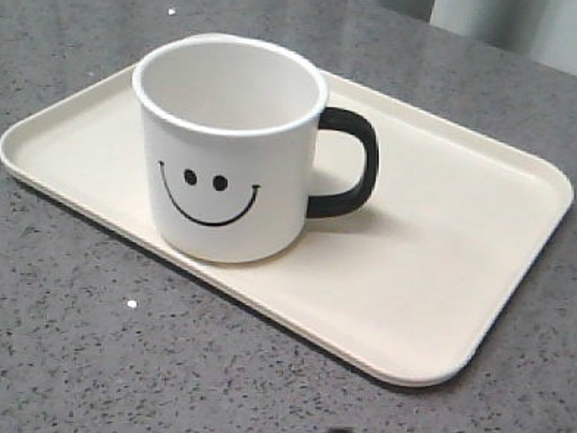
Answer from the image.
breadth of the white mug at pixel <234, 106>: 11.3 cm.
